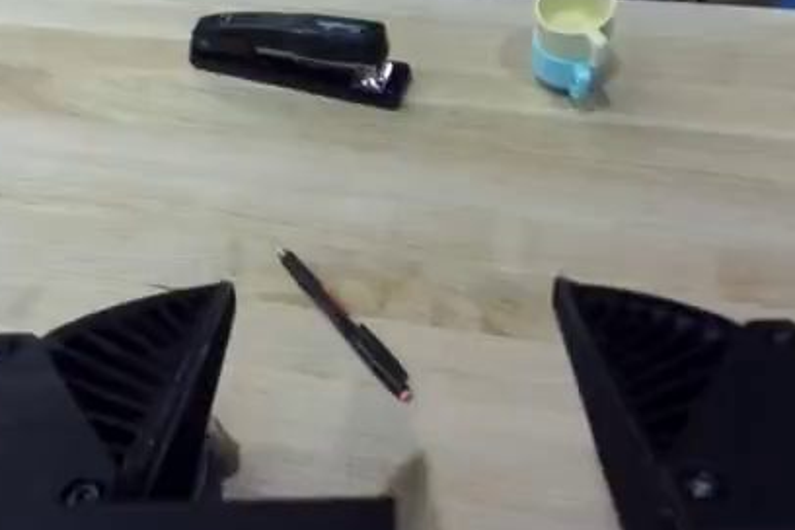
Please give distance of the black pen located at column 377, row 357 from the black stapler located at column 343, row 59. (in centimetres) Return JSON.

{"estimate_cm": 22.6}

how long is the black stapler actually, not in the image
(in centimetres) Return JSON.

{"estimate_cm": 17.5}

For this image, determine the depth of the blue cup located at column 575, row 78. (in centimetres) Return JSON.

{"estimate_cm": 51.5}

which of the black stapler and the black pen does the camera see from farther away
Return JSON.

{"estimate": "black stapler"}

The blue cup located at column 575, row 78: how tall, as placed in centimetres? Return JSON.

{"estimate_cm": 4.3}

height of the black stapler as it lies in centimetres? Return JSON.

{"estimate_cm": 6.1}

